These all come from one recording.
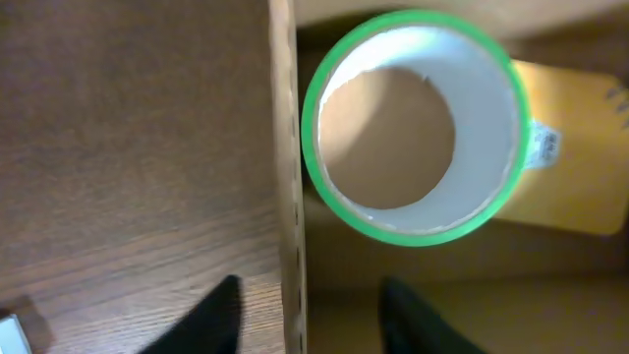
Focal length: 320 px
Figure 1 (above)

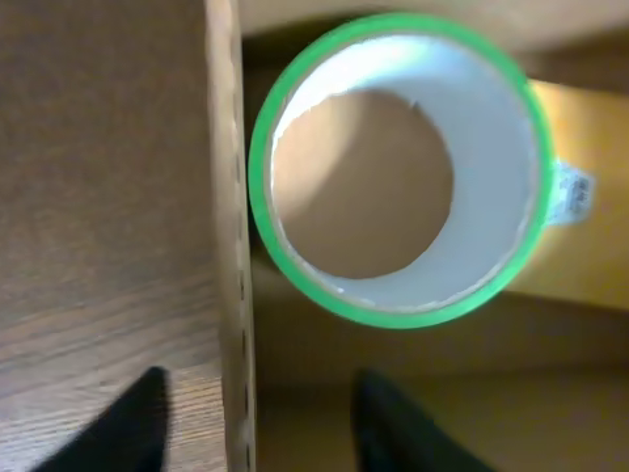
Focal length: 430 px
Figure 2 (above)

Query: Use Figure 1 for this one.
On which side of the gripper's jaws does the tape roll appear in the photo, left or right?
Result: right
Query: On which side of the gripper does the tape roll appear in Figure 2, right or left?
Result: right
